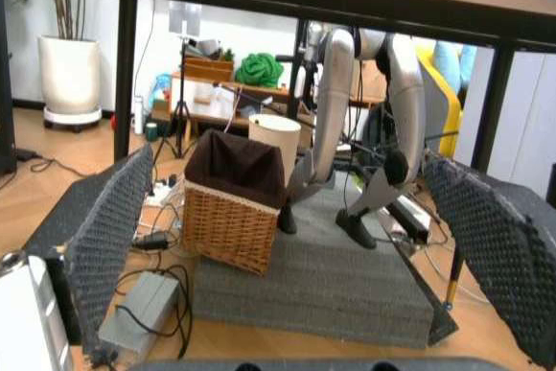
depth of the wicker basket seen at (229, 229): 39in
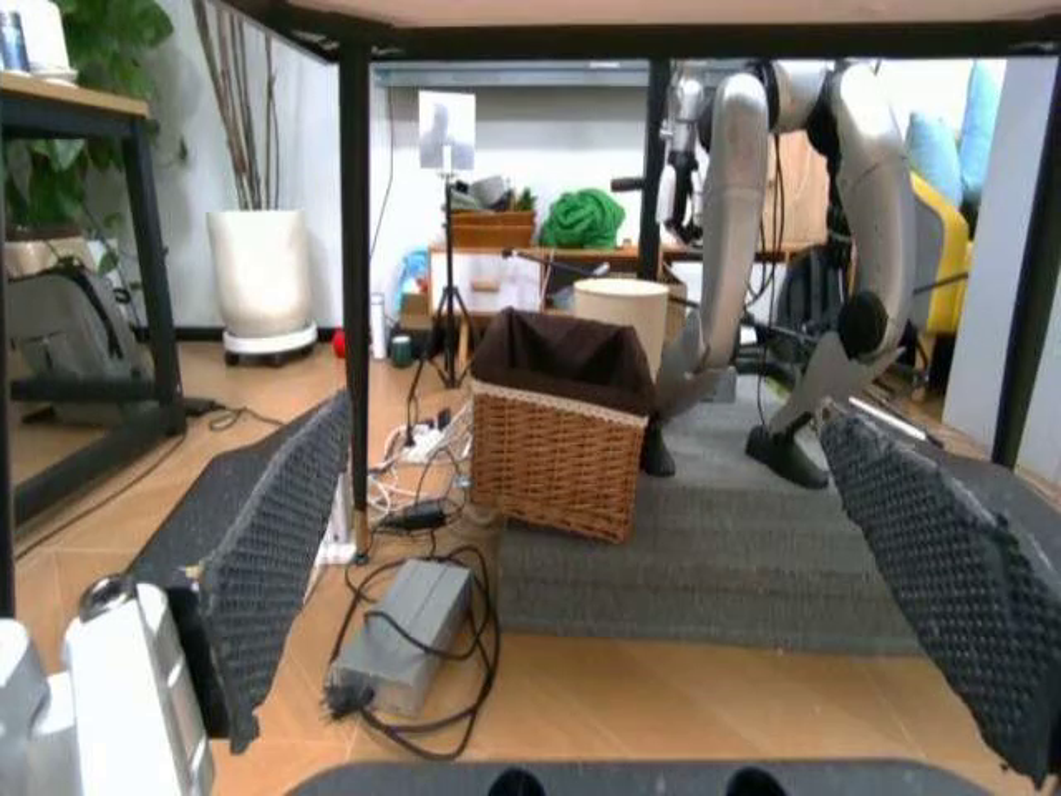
depth of the wicker basket seen at (554, 460): 37in
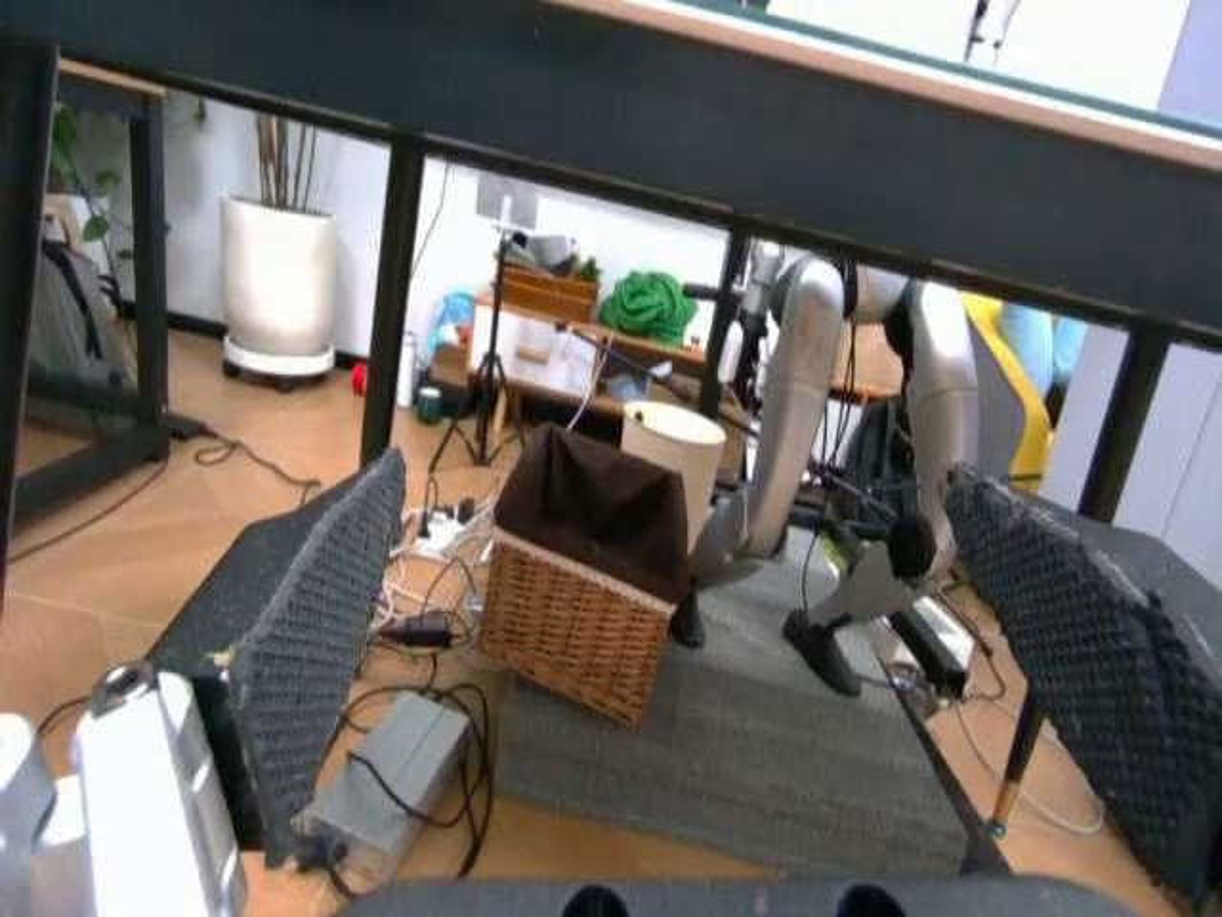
depth of the wicker basket seen at (566, 625): 39in
